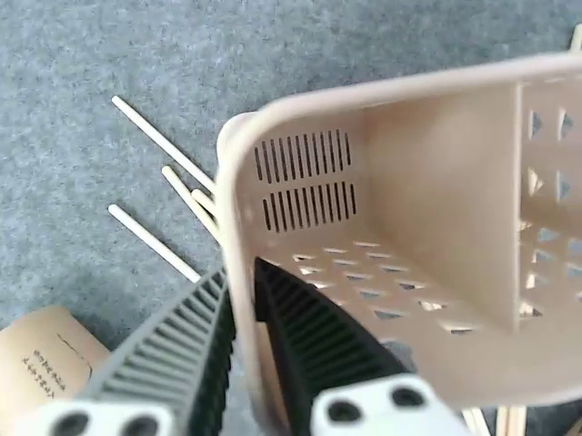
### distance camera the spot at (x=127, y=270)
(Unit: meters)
~0.244m.

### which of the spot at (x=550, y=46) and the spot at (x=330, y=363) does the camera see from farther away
The spot at (x=550, y=46).

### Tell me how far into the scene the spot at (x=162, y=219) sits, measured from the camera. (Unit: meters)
~0.245m.

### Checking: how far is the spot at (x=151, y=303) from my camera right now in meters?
~0.246m.

